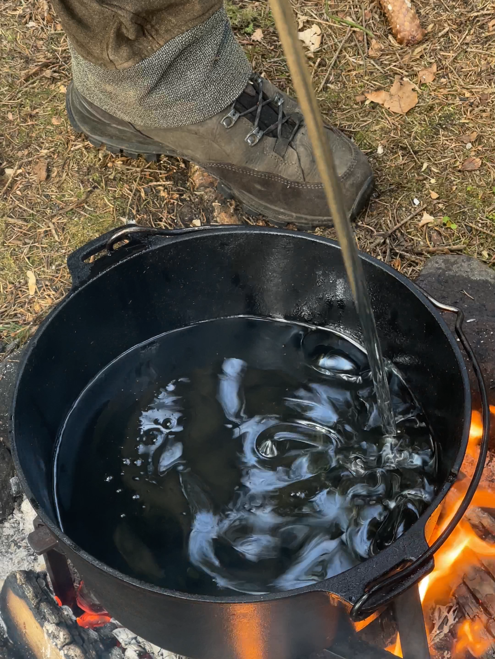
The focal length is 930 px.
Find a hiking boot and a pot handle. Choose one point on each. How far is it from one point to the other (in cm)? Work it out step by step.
Hiking boot: at (243, 154), depth ≈ 90.0 cm
Pot handle: at (113, 251), depth ≈ 74.3 cm
Difference in the image plane ≈ 14.9 cm
Depth difference = 90.0 - 74.3 = 15.7 cm
Total distance = √(difference in the image plane² + depth difference²) = √(14.9² + 15.7²) = 21.6 cm
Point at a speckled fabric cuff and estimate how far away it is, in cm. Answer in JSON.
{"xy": [171, 78], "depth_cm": 83.9}
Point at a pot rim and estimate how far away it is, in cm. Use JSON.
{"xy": [282, 594], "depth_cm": 55.3}
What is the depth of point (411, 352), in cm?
74.7
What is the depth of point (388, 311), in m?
0.749
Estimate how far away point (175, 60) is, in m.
0.828
